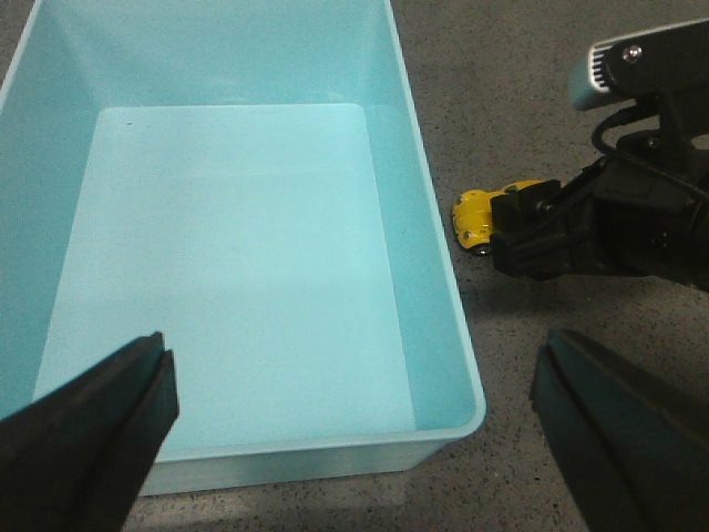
If you measured from the camera, would the point at (319, 125) or the point at (317, 422) be closer?
The point at (317, 422).

Between the point at (397, 331) and the point at (317, 422), what's the distance?
3.0 inches.

What's the depth to the point at (402, 194)?
13.4 inches.

